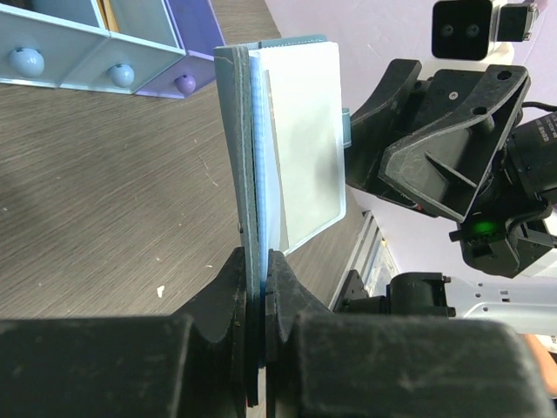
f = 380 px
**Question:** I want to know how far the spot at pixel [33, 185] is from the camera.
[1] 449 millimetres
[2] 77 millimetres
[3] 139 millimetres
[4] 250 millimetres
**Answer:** 4

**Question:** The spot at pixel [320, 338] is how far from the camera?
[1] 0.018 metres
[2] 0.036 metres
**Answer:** 2

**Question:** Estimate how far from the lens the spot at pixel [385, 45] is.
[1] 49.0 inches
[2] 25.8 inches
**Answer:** 2

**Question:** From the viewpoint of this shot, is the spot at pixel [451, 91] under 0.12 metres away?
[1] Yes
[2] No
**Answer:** 2

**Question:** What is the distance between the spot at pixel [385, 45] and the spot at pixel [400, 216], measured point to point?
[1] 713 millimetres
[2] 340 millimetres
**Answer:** 2

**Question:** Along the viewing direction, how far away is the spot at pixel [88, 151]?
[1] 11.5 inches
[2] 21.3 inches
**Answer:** 1

